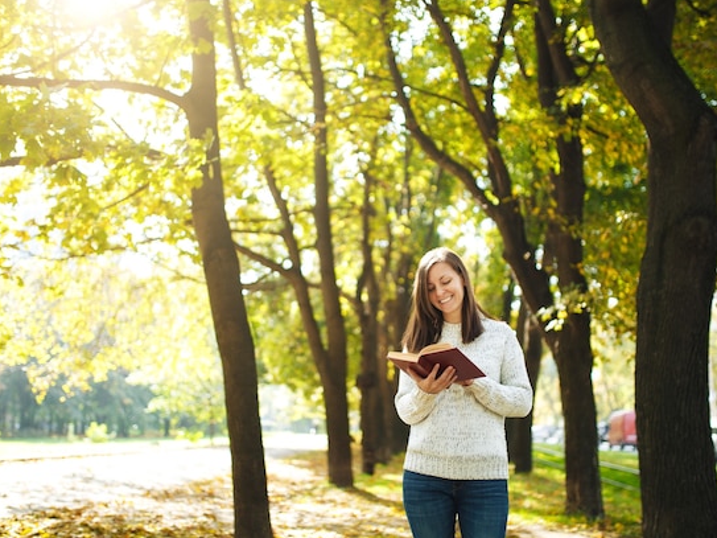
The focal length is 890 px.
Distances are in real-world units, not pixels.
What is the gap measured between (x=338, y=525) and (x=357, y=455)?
20.5 metres

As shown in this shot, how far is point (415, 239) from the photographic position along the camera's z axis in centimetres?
2539

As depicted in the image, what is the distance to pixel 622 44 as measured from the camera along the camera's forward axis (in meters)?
7.49

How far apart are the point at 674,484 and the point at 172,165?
5.29 m

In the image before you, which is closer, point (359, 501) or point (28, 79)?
point (28, 79)

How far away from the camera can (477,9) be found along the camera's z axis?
1512 centimetres

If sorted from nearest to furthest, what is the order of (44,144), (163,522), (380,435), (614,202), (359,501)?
(44,144) < (163,522) < (359,501) < (614,202) < (380,435)

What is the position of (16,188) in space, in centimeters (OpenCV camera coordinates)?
(-400, -94, 1044)

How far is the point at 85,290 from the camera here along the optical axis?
21021 millimetres

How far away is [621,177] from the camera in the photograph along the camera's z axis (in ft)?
54.9

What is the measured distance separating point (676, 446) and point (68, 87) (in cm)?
634

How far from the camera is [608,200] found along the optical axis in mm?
18420

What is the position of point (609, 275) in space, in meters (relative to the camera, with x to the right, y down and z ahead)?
(3.64, 0.10, 12.81)

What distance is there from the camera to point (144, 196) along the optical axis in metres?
10.4

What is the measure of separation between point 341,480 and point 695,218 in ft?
39.7

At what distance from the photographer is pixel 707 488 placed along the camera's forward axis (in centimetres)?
699

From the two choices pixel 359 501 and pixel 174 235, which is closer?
pixel 174 235

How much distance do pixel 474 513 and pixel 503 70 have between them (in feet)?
47.6

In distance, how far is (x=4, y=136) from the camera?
7.02m

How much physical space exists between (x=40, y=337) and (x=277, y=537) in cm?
1185

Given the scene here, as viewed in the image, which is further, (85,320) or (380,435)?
(380,435)

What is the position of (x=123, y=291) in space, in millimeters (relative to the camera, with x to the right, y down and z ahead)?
(-5834, 557, 22107)

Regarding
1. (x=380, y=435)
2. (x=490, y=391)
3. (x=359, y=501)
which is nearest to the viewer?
(x=490, y=391)
